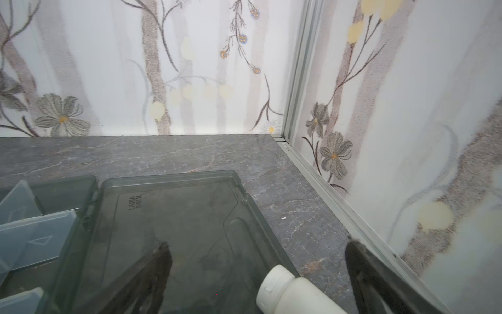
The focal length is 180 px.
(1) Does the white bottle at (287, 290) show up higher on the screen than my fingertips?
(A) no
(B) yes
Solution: A
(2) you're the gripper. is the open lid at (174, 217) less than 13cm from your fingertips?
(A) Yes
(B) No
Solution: B
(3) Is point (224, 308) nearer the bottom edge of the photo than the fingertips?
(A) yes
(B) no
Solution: A
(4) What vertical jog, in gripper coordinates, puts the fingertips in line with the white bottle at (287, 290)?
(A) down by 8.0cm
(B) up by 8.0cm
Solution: A
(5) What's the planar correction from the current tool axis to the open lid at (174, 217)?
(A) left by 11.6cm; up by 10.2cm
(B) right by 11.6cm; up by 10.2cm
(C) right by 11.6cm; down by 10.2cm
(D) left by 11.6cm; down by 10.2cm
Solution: D
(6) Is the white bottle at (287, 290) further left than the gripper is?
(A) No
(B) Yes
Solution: A
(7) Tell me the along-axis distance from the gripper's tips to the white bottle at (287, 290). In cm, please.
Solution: 2.4cm
